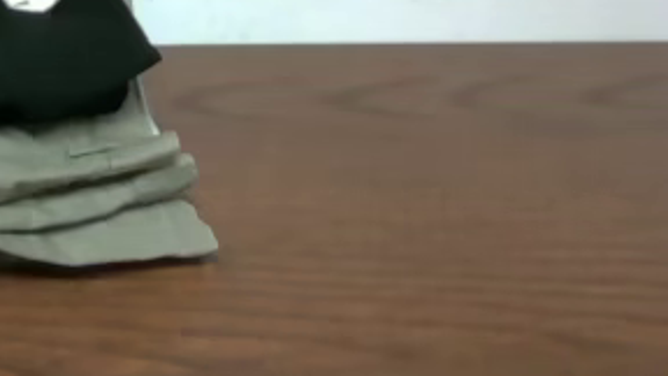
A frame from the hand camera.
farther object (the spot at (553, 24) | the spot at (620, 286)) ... the spot at (553, 24)
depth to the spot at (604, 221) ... 46 centimetres
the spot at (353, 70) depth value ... 59 centimetres
